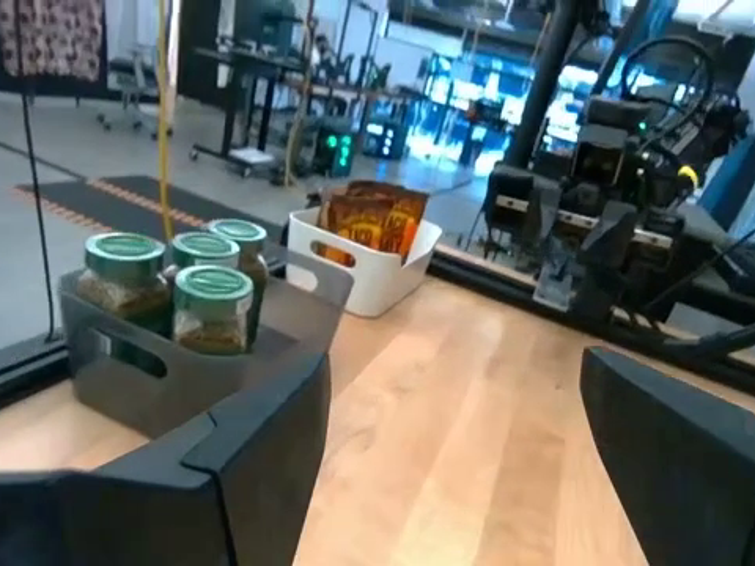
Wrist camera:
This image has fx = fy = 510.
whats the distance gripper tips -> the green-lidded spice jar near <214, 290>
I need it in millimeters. Measured from the fingertips, the green-lidded spice jar near <214, 290> is 224 millimeters away.
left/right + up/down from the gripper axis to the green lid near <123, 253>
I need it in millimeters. To line the gripper up with the green lid near <123, 253> in its own frame, it should move 180 millimeters to the left and 29 millimeters down.
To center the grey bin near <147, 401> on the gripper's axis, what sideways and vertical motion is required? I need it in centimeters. Aligning the claw with the grey bin near <147, 401> in the gripper's frame takes 17.2 centimeters to the left and 11.9 centimeters down.
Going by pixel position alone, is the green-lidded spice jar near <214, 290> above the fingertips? Yes.
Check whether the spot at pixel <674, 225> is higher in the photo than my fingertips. Yes.
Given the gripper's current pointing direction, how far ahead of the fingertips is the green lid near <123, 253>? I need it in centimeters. Projected onto the approach axis, the distance from the fingertips to the green lid near <123, 253> comes to 19.5 centimeters.
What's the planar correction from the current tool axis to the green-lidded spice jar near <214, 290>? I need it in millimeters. The alignment correction needed for the green-lidded spice jar near <214, 290> in the end effector's frame is 122 millimeters to the left and 47 millimeters down.
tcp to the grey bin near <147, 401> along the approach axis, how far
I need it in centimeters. For the fingertips to be even with the grey bin near <147, 401>, the arm must advance 17.5 centimeters.
